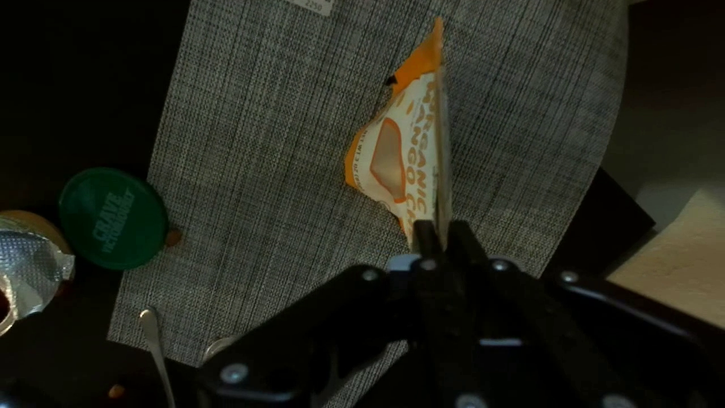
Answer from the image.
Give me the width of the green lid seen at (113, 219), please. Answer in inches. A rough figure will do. 4 inches
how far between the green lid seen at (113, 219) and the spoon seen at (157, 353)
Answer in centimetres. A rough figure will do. 13 centimetres
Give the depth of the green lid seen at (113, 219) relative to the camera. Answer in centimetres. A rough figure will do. 34 centimetres
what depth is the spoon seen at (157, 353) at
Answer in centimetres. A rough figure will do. 38 centimetres
